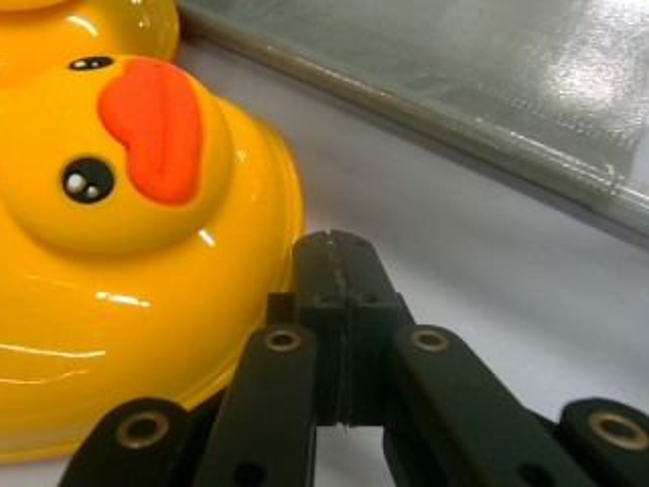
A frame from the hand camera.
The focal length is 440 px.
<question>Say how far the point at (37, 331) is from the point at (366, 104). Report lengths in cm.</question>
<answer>Approximately 11.5 centimeters.</answer>
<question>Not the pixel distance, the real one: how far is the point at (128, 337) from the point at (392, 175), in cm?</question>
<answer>The distance is about 8.9 centimeters.</answer>
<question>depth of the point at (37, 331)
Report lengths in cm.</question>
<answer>It's roughly 8.0 centimeters from the lens.</answer>
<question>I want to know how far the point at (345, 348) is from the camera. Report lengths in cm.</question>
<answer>Estimated at 7.5 centimeters.</answer>
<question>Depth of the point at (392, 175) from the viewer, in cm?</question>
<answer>I'd estimate 13.8 centimeters.</answer>
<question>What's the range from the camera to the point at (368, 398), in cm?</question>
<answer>Somewhere near 7.6 centimeters.</answer>
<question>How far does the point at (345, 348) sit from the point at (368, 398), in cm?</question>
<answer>Somewhere around 1.0 centimeters.</answer>
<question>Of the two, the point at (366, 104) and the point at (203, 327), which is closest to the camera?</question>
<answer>The point at (203, 327), by the look of it.</answer>
